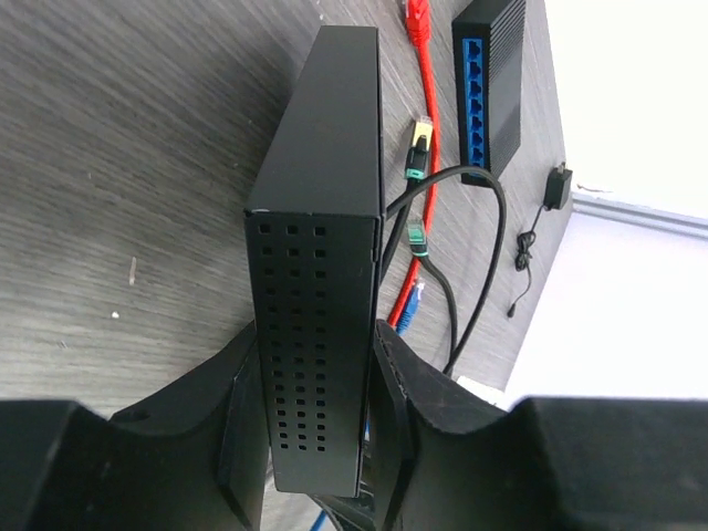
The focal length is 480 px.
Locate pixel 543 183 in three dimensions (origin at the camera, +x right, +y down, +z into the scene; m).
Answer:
(0.265, -0.116, 0.686)

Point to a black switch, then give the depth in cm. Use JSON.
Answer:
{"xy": [321, 166], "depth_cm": 10.4}

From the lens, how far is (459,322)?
1.797 feet

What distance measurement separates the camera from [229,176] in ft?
0.67

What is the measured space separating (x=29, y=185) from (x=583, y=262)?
97.3cm

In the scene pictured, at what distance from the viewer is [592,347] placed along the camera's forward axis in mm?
899

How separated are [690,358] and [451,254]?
0.63 metres

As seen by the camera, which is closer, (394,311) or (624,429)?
(624,429)

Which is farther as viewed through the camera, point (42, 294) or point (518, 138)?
point (518, 138)

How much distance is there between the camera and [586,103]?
646 millimetres

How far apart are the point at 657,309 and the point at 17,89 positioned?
98.6 centimetres

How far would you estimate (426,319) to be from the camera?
455 mm

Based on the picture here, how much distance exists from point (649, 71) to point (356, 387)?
1.956 ft

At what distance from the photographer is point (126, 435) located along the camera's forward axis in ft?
0.13

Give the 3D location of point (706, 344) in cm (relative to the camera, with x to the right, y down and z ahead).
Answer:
(59.0, 13.3, 83.2)

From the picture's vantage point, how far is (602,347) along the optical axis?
89.3 cm

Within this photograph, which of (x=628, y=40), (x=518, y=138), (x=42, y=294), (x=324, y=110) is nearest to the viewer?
(x=324, y=110)

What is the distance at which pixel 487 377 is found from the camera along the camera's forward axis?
0.76 metres
